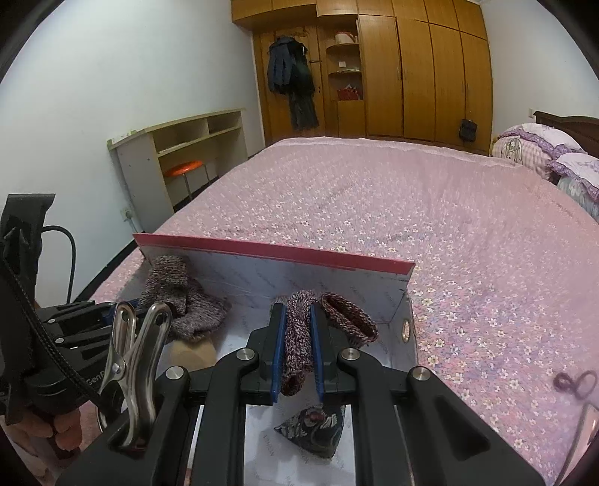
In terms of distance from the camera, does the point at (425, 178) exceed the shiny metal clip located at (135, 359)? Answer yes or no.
yes
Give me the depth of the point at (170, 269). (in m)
approximately 0.188 m
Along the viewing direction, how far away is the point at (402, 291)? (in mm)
approximately 165 mm
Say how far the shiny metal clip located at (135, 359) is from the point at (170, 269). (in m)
approximately 0.143 m
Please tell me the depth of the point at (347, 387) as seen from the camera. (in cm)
approximately 6.4 cm
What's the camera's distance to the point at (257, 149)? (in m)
approximately 2.970 m
